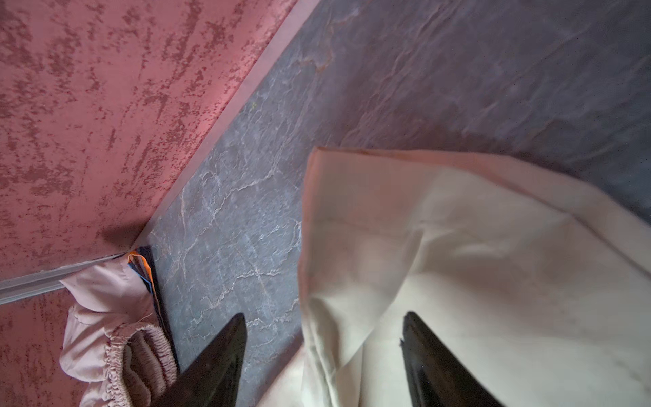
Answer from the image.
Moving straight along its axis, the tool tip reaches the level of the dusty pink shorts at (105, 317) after 6.8 inches.
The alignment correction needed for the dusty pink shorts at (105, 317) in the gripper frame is 12.8 inches to the left and 8.7 inches down.
